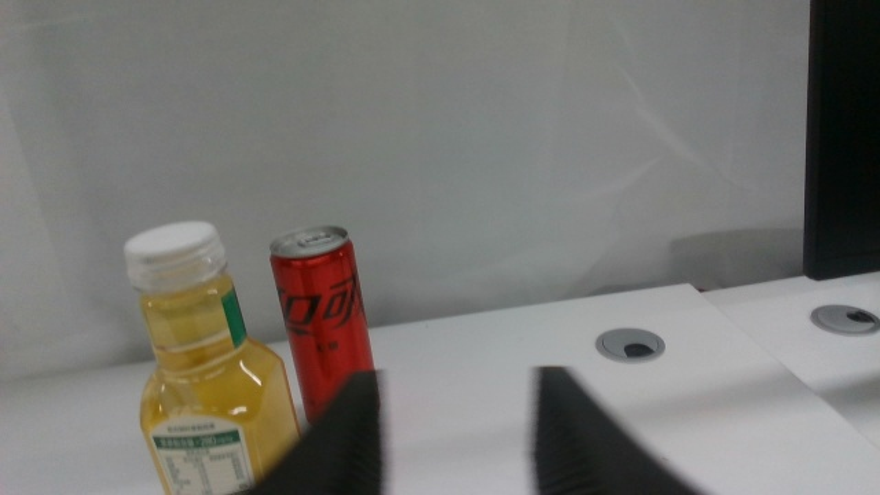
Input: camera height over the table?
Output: The camera is at 28.2 centimetres.
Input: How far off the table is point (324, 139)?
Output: It's 19.0 centimetres up.
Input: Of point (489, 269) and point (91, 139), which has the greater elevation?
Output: It's point (91, 139).
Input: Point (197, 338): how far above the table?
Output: Its height is 16.2 centimetres.
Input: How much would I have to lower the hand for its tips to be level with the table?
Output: The tips are 21.0 centimetres up.
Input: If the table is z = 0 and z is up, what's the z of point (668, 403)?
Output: It's 0.0 centimetres up.
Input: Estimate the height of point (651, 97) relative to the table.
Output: It's 18.6 centimetres up.
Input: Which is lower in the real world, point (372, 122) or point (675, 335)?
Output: Point (675, 335) is lower.
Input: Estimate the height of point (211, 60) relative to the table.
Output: Its height is 26.9 centimetres.
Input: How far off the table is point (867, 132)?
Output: Its height is 18.3 centimetres.
